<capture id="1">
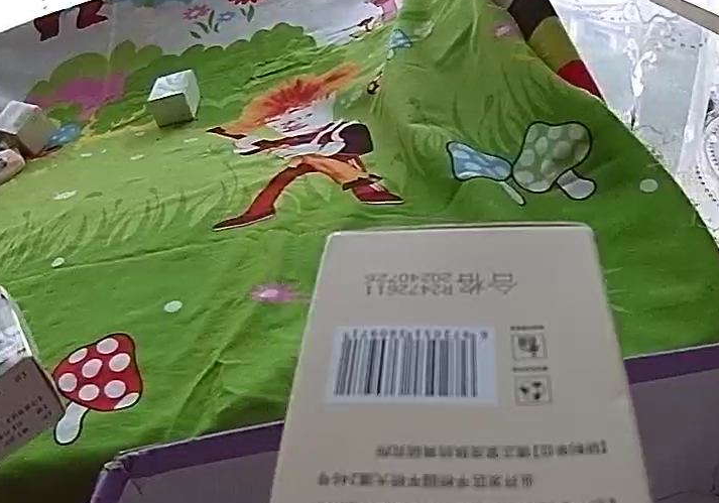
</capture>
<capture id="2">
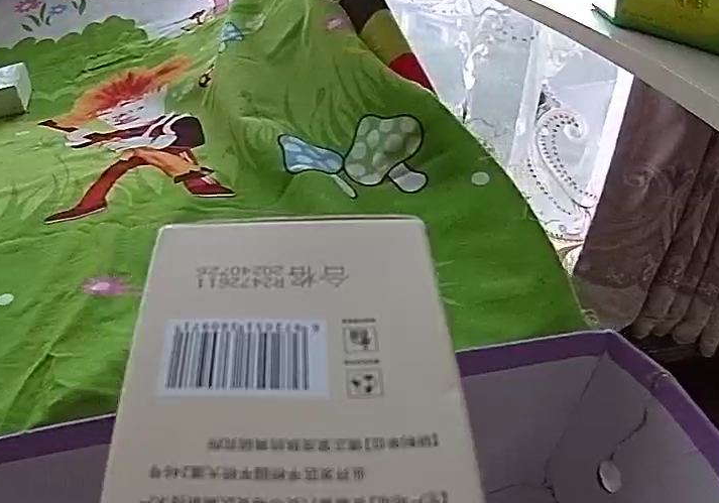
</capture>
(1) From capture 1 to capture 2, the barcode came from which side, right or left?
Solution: right
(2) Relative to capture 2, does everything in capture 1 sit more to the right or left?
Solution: right
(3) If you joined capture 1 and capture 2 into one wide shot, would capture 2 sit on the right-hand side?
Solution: yes
